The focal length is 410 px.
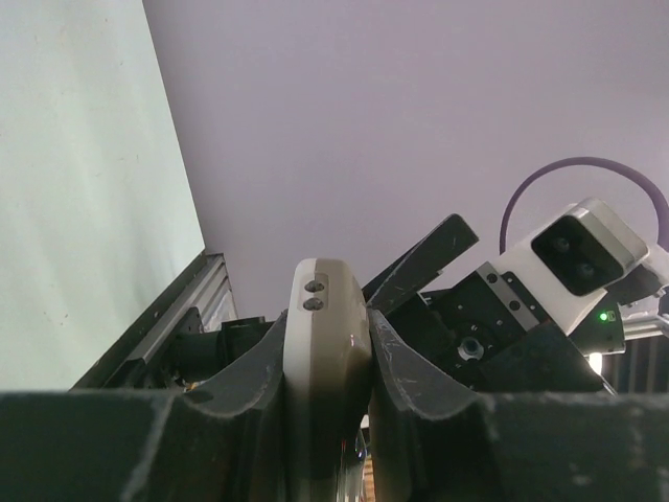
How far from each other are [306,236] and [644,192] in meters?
0.67

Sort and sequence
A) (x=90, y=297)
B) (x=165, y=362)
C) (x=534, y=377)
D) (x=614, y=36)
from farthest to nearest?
1. (x=614, y=36)
2. (x=165, y=362)
3. (x=90, y=297)
4. (x=534, y=377)

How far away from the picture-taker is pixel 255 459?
0.06 meters

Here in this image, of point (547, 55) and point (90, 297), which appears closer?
point (90, 297)

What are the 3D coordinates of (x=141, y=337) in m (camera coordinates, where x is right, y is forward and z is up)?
(-0.228, 0.472, -0.097)

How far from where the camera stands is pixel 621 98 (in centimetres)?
73.2

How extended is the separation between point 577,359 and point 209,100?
27.34 inches

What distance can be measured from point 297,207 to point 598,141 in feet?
1.89

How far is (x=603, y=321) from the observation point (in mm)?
270

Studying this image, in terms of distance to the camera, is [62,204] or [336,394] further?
[62,204]

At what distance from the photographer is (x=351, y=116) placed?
731mm

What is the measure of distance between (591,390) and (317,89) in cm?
64.2

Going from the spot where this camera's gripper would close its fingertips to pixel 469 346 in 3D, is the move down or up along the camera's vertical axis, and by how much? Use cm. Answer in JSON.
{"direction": "down", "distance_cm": 3.9}

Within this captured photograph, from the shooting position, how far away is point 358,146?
2.456 feet

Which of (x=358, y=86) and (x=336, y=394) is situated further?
(x=358, y=86)

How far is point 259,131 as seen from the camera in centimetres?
73.6

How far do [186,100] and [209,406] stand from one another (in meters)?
0.76

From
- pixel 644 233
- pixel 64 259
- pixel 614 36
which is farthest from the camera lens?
pixel 644 233

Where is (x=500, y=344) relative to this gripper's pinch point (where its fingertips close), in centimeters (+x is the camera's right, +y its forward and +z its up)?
(9.9, 9.4, -3.6)

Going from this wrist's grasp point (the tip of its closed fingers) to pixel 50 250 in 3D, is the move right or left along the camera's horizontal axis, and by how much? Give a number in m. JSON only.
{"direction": "left", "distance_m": 0.242}

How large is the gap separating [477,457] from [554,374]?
0.22 meters

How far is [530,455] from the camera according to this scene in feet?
0.10

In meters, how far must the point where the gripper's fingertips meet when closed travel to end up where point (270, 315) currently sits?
0.72

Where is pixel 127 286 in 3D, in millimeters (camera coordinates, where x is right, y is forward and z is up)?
(-237, 455, -36)

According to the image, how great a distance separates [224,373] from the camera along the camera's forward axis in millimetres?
86

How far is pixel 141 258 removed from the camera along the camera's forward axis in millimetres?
497

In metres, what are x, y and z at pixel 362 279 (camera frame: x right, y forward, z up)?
(0.049, 0.828, -0.052)
